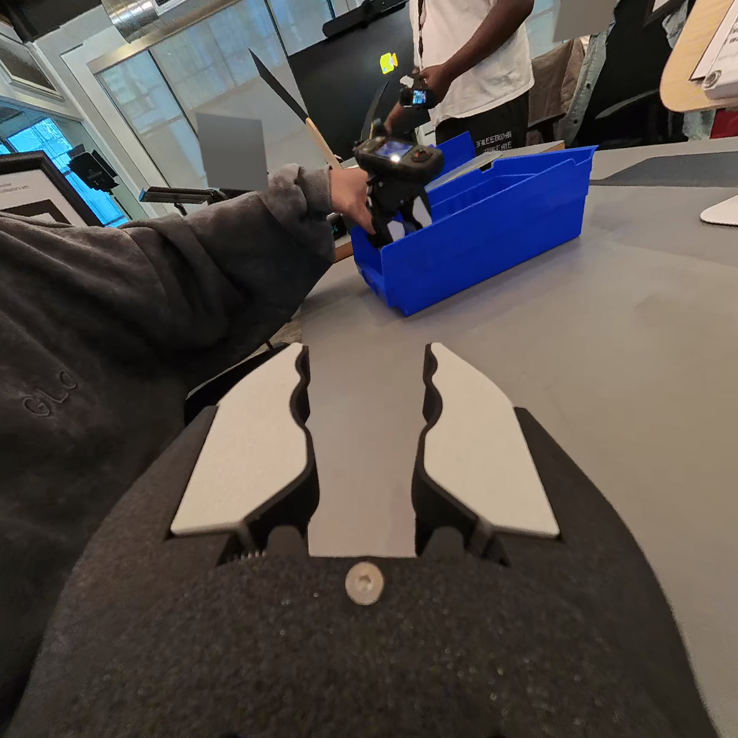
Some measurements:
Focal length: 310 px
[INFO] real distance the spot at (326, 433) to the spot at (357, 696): 26.7 cm
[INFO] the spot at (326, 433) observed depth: 30.2 cm
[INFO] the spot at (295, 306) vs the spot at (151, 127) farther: the spot at (151, 127)
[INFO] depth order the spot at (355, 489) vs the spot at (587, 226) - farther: the spot at (587, 226)
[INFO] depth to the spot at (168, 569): 5.4 cm
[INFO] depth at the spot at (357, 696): 3.9 cm
